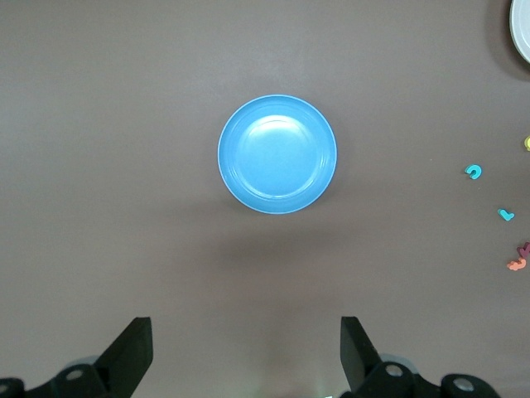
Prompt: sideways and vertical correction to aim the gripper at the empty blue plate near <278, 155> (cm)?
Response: 2.9 centimeters right, then 10.8 centimeters up

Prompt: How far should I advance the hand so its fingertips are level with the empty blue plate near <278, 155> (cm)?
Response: 39.8 centimeters

